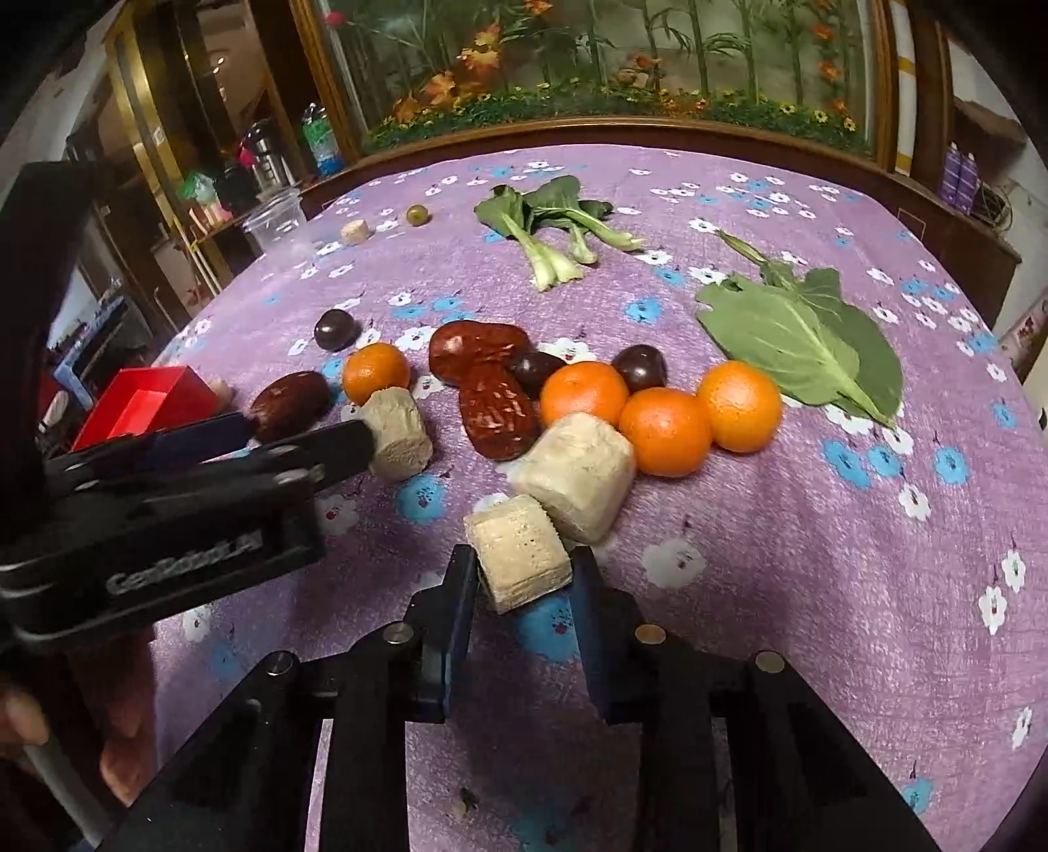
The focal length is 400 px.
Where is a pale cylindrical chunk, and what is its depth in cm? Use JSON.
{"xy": [391, 412], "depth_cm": 15.3}
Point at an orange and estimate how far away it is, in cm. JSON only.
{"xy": [663, 424], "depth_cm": 12.0}
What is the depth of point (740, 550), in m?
0.119
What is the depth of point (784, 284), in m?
0.200
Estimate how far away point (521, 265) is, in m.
0.255
